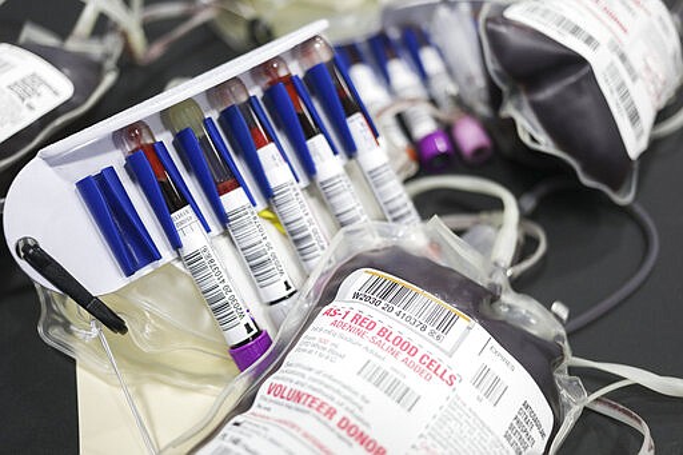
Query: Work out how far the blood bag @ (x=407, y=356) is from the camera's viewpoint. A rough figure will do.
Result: 33 cm.
